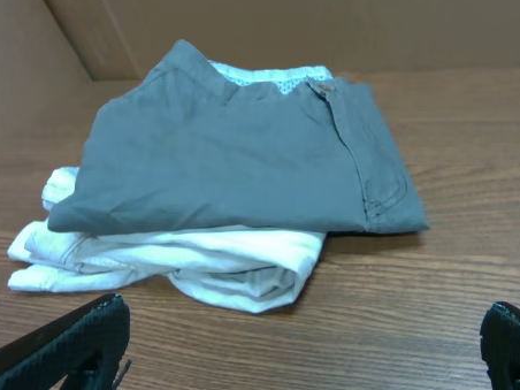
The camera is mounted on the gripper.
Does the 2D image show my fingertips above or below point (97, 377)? above
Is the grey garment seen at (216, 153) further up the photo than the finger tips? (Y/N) Y
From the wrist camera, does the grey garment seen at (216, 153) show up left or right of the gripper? left
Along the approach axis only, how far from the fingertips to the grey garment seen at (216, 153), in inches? 8.9 in
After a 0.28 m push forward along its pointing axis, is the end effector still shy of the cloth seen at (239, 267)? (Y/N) N
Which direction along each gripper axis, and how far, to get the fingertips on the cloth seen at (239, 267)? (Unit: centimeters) 4.8 cm left, then 9.6 cm down, then 14.0 cm forward
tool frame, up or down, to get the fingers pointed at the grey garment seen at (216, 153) down
